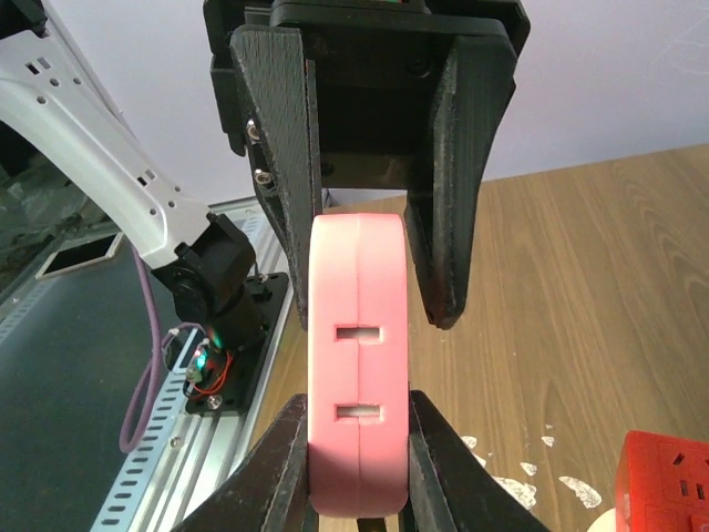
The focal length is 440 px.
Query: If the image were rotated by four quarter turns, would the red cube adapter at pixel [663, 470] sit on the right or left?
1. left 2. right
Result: 2
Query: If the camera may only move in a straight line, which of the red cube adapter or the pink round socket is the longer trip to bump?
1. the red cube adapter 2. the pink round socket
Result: 1
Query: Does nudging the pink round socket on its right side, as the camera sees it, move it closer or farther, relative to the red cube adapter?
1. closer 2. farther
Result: 2
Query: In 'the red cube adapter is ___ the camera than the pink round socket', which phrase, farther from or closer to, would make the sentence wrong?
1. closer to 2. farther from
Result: 1
